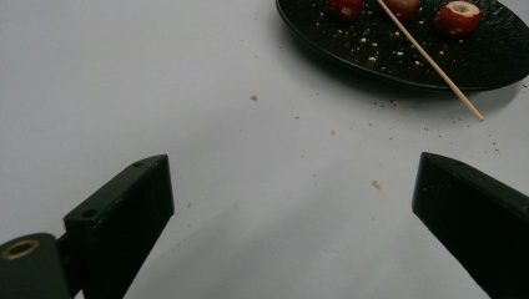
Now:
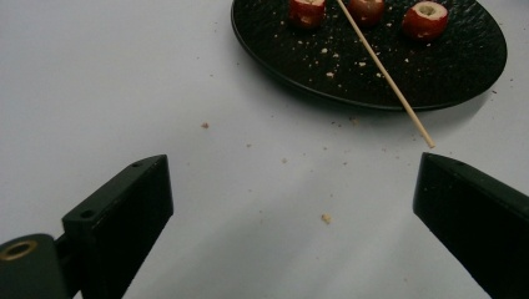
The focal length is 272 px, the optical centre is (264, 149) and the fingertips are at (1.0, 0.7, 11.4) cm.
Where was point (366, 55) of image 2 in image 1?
[403, 46]
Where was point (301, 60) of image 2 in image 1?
[343, 45]
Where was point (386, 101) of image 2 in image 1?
[429, 82]
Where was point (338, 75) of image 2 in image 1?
[379, 60]
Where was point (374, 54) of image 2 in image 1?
[415, 41]
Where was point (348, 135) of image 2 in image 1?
[391, 114]
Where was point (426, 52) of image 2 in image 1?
[459, 47]
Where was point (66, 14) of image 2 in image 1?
out of view
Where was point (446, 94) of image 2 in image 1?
[485, 79]
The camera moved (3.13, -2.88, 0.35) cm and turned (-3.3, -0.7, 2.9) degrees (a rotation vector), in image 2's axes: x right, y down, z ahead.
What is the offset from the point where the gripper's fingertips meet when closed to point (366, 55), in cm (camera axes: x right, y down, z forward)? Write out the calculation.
In image 1: (403, 46)
Lens distortion: small
With the camera's turn undone = (403, 46) rotated by (3.3, 0.7, -2.9) degrees = (405, 20)
Parallax in x = 405 - 366 = 39 px
Pixels from centre = 405 - 264 = 141 px
Depth = (focal length * move right - pixels from centre * move ahead) / parallax = (272 * 3.13 - 141 * 0.35) / 39 = (851.36 - 49.35) / 39 = 802.01 / 39 = 20.6 cm
Right of the camera = (x - centre x) * depth / focal length = (366 - 264) * 20.6 / 272 = 7.7 cm
Down from the camera = (y - centre y) * depth / focal length = (55 - 149) * 20.6 / 272 = -7.1 cm
Offset = (right, down, depth) - fingertips = (7.7, -7.1, 20.6) - (1.0, 0.7, 11.4) = (6.7, -7.8, 9.2) cm
Between the fingers? no
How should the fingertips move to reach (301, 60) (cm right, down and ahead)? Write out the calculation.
In image 1: (343, 45)
Lens distortion: small
With the camera's turn undone = (343, 45) rotated by (3.3, 0.7, -2.9) degrees = (343, 22)
Parallax in x = 343 - 301 = 42 px
Pixels from centre = 343 - 264 = 79 px
Depth = (focal length * move right - pixels from centre * move ahead) / parallax = (272 * 3.13 - 79 * 0.35) / 42 = (851.36 - 27.65) / 42 = 823.71 / 42 = 19.6 cm
Right of the camera = (x - centre x) * depth / focal length = (301 - 264) * 19.6 / 272 = 2.7 cm
Down from the camera = (y - centre y) * depth / focal length = (60 - 149) * 19.6 / 272 = -6.4 cm
Offset = (right, down, depth) - fingertips = (2.7, -6.4, 19.6) - (1.0, 0.7, 11.4) = (1.7, -7.1, 8.2) cm
Between the fingers? no
